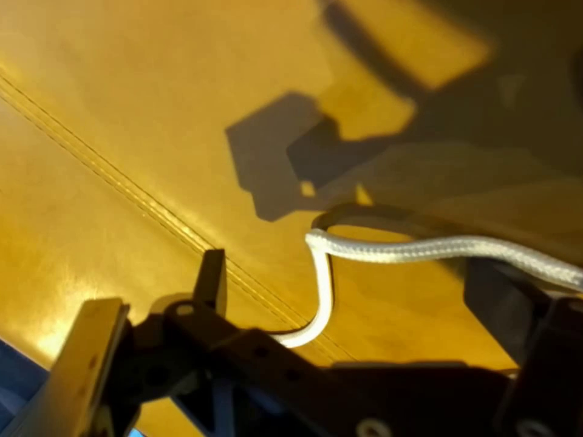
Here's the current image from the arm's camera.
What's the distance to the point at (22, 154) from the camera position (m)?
Roughly 0.227 meters from the viewpoint.
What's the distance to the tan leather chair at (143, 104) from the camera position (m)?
Roughly 0.177 meters from the viewpoint.
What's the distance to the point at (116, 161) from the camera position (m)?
Roughly 0.205 meters from the viewpoint.
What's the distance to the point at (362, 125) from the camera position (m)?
Roughly 0.147 meters from the viewpoint.
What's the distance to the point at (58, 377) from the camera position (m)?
Roughly 0.087 meters from the viewpoint.
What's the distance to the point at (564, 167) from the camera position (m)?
Roughly 0.134 meters from the viewpoint.
